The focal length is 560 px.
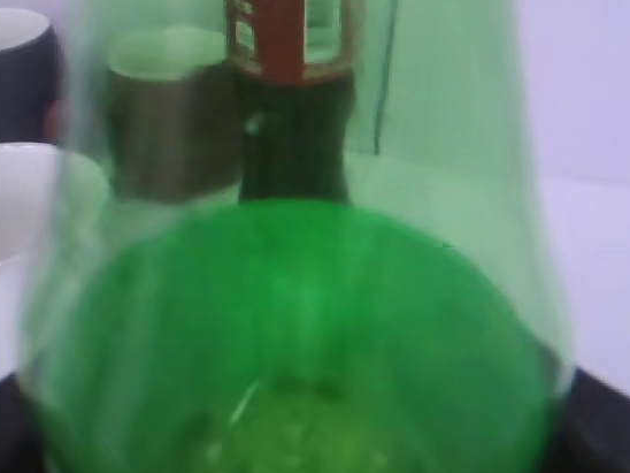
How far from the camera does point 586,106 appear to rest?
339 mm

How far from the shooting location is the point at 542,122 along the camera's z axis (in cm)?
35.4

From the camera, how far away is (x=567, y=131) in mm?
350

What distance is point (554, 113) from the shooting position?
1.144ft

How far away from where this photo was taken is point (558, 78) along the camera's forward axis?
0.338 metres

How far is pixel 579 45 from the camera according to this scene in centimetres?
32.4

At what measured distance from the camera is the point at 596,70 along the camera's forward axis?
0.328 metres
